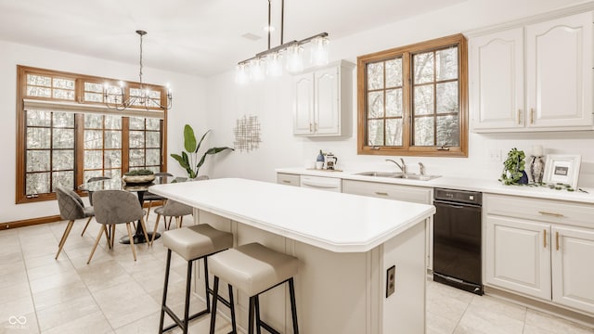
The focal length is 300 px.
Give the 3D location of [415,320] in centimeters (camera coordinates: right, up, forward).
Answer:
(66, -86, 171)

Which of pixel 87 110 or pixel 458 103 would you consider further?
pixel 87 110

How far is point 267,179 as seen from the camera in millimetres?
5402

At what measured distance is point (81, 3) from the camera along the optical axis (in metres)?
3.27

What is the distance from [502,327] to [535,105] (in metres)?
1.78

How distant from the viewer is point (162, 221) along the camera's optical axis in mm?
5203

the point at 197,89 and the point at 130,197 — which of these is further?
the point at 197,89

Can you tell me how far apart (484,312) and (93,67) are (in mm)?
6481

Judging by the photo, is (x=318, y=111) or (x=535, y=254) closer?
(x=535, y=254)

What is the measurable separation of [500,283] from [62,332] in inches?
131

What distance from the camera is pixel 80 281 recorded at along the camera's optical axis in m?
2.91

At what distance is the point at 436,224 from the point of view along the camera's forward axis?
2787 mm

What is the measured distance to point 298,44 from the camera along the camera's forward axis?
220 centimetres

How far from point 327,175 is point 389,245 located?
2.26 m

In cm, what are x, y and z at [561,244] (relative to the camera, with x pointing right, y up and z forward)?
(191, -56, 220)

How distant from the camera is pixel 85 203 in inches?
211

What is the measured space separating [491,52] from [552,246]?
1.69m

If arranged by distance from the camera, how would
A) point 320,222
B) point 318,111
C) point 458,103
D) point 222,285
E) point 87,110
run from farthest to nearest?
1. point 87,110
2. point 318,111
3. point 458,103
4. point 222,285
5. point 320,222

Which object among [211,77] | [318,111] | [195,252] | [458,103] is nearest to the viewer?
[195,252]

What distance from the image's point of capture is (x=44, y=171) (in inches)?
195

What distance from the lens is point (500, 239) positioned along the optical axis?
2475 mm

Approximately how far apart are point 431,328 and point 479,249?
2.78 ft

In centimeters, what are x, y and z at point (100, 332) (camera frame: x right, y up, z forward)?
(-137, -116, 213)
